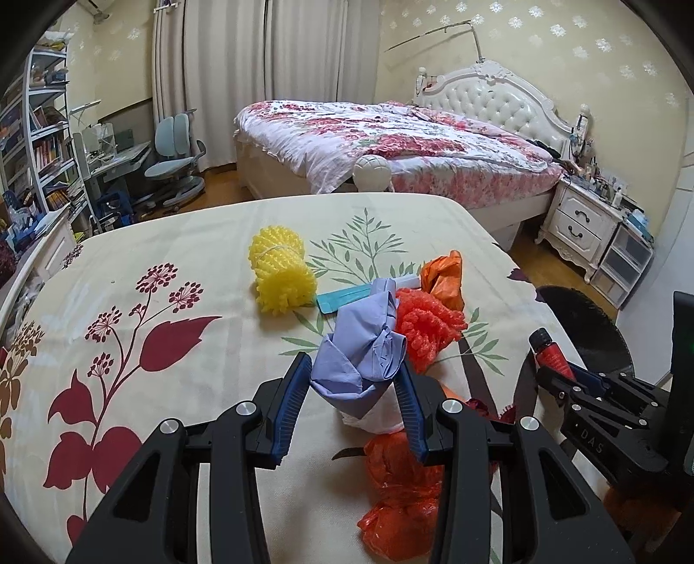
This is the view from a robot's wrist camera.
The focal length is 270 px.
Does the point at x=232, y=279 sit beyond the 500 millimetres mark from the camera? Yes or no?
no
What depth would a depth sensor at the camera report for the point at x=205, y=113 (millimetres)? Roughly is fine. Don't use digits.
one thousand eight hundred sixty-eight millimetres
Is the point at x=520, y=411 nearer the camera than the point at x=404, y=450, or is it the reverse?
the point at x=404, y=450
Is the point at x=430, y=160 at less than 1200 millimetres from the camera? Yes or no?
yes
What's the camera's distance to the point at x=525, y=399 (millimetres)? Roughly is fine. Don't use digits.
one hundred sixty-four millimetres
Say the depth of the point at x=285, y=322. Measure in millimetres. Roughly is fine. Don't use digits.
two hundred eleven millimetres
